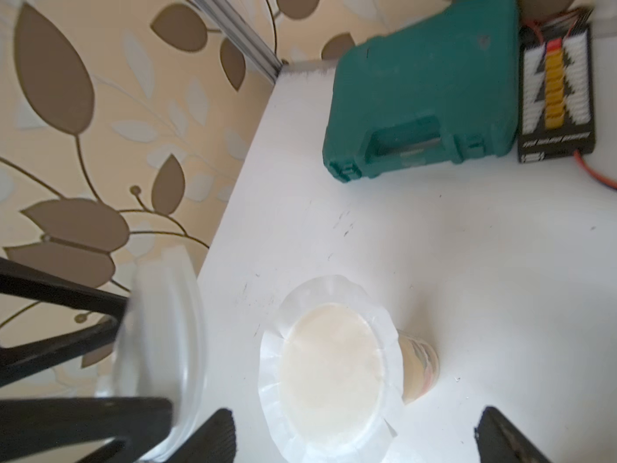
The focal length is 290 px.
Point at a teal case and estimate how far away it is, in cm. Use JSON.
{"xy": [427, 90], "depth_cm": 35.4}
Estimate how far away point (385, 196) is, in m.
0.413
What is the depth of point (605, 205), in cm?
28.0
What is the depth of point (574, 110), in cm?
30.0
